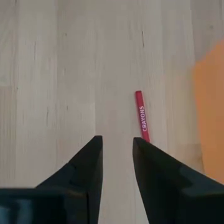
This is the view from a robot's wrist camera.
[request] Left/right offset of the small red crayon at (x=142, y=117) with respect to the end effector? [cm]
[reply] 4.7 cm to the right
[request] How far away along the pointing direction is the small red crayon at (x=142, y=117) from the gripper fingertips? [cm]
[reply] 14.3 cm
